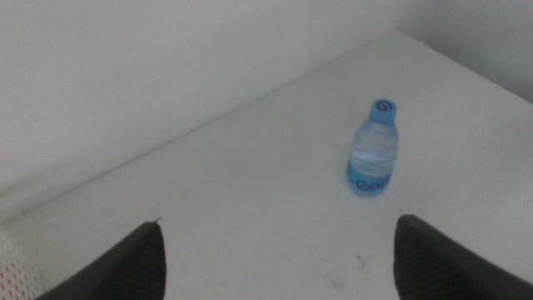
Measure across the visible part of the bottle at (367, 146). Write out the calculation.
Physical size ≈ 5.9 cm
Edges: (352, 143), (396, 152)
Size in the image = √((396 − 352)² + (152 − 143)²) = 45 px
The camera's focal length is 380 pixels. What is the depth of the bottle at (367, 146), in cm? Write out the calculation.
Distance = focal length × physical size ÷ size in the image = 380 × 5.9 ÷ 45 = 49.8 cm
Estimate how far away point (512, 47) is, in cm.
81.9
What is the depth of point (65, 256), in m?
0.543
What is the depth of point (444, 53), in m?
0.982
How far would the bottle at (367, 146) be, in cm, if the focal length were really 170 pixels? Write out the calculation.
Distance = focal length × physical size ÷ size in the image = 170 × 5.9 ÷ 45 = 22.3 cm
